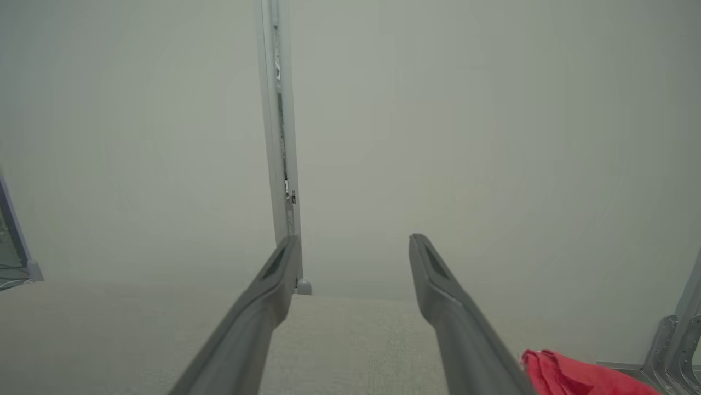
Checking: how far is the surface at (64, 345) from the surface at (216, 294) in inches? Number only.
8.1
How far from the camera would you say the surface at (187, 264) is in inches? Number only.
30.5
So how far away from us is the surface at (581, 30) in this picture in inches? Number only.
19.7
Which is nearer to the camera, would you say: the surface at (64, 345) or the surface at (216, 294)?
surface at (64, 345)
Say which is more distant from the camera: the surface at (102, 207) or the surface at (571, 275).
surface at (102, 207)
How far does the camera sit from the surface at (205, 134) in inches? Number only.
26.5
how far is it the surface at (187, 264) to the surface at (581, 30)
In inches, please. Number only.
42.8
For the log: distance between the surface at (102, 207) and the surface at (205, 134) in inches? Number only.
16.3
